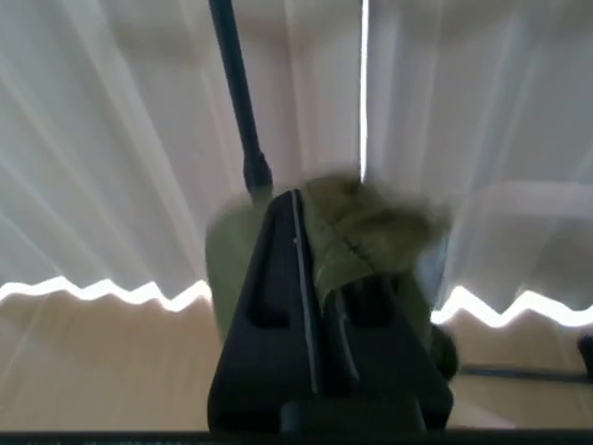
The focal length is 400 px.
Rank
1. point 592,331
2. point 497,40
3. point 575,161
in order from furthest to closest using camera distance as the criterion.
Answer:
point 592,331, point 575,161, point 497,40

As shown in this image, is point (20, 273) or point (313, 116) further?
point (20, 273)

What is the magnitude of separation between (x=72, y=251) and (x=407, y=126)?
98.7 centimetres

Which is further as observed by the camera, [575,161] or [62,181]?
[62,181]

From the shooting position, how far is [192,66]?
2.153 ft

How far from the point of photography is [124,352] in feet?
3.91

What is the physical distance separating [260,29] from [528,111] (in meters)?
0.46

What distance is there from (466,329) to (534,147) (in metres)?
0.59

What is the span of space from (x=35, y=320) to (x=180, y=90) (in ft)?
3.45

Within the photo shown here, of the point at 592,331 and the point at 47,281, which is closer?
the point at 592,331

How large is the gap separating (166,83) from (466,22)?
1.563 ft

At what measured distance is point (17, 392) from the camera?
1.15m

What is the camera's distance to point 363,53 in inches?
24.17

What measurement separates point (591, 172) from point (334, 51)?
51.8 cm

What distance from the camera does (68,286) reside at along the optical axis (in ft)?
4.38

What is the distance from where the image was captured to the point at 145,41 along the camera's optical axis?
63.4 cm

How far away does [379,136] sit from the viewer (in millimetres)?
728

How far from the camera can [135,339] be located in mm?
1214

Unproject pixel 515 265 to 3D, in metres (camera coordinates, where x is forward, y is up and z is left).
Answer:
(0.970, -0.100, -0.509)

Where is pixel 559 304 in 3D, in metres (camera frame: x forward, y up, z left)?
(1.101, -0.217, -0.690)

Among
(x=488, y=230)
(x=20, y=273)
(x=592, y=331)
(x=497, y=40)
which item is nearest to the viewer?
(x=497, y=40)

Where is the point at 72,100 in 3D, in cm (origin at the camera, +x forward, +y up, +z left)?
(75.0, 23.2, 42.7)

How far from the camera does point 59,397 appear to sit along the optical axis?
3.697 feet
